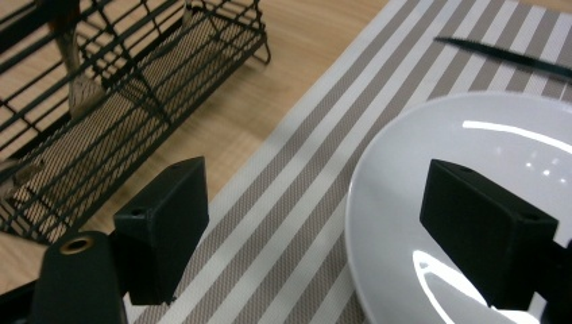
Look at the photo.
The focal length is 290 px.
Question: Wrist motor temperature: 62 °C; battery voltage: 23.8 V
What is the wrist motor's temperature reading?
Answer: The wrist motor temperature reads 62 °C.

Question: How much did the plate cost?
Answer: Can't tell from the photo.

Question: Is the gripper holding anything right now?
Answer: No, its jaws are open with nothing held between them.

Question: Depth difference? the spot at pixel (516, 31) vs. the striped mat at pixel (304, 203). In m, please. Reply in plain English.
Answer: The gap is 0.063 m.

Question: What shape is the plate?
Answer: The plate looks round, with a smooth curved edge.

